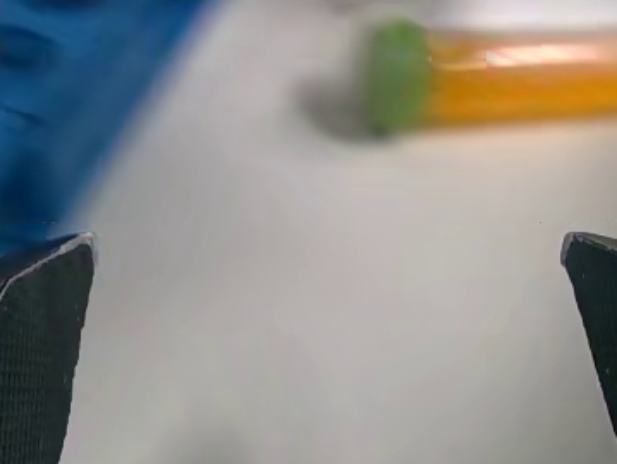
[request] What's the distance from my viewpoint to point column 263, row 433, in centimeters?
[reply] 15.2
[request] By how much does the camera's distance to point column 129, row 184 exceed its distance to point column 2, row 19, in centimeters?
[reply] 2.6
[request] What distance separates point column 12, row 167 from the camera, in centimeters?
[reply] 14.8
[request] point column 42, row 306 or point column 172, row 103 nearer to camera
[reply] point column 42, row 306
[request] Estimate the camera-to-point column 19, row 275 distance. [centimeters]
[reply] 7.4
